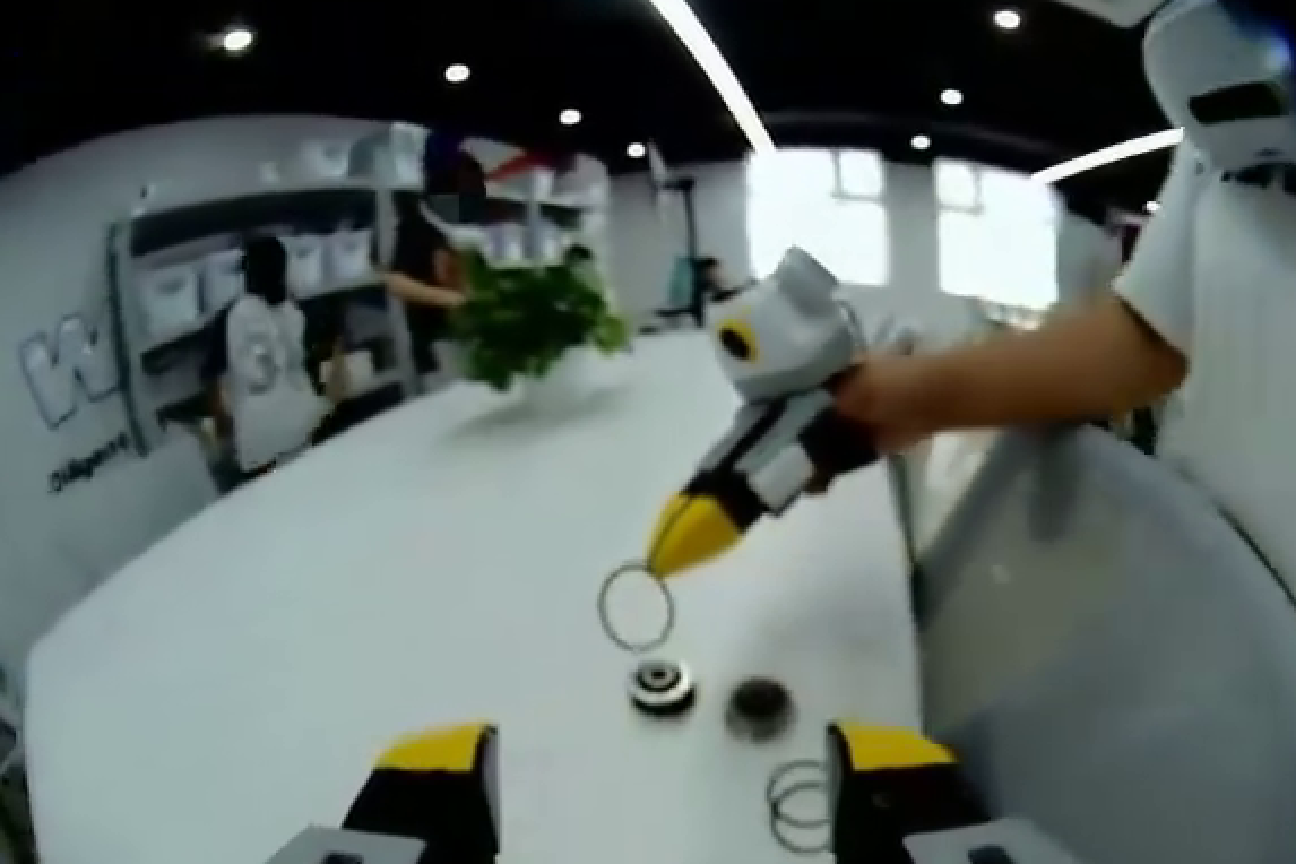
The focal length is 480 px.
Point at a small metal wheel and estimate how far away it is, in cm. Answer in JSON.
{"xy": [661, 684], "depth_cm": 28.8}
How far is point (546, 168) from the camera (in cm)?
319.4
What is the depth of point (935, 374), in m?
0.26
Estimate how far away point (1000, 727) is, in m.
0.22
